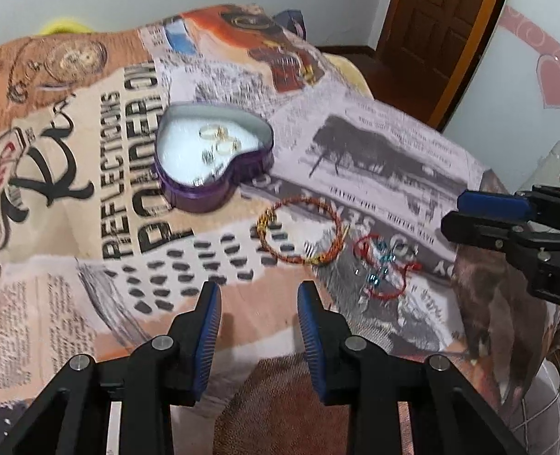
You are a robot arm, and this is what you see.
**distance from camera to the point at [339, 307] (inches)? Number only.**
6.8

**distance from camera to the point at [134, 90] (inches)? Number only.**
10.5

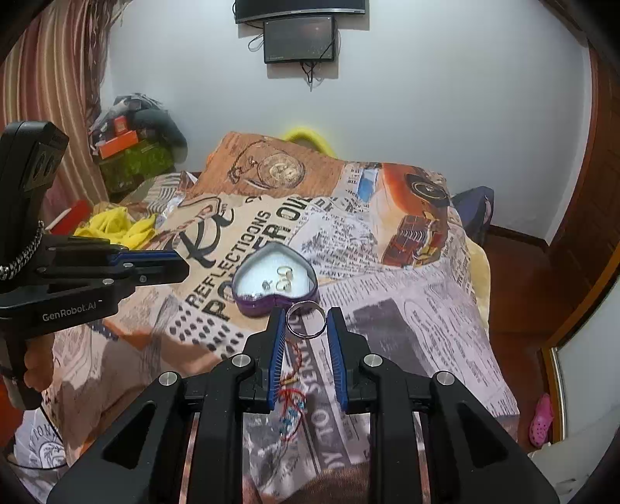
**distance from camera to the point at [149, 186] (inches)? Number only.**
39.8

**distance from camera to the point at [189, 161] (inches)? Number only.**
62.9

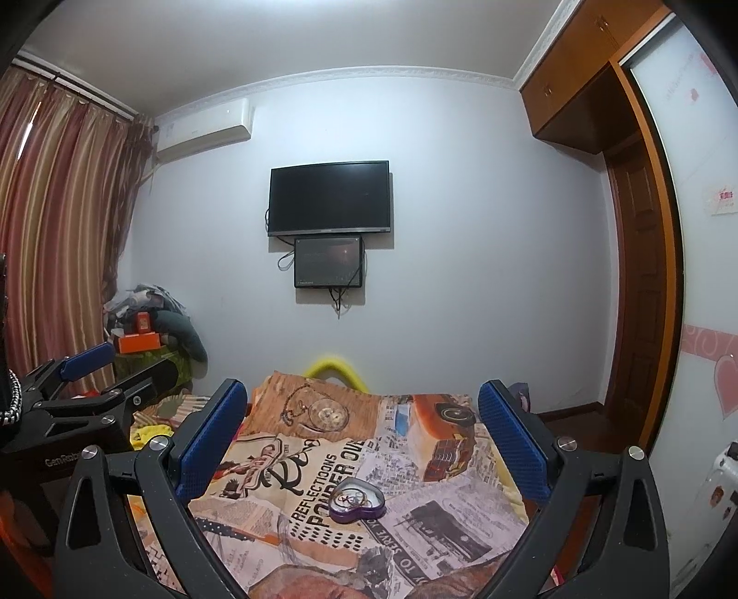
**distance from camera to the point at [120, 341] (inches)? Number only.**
47.6

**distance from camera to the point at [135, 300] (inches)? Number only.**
56.9

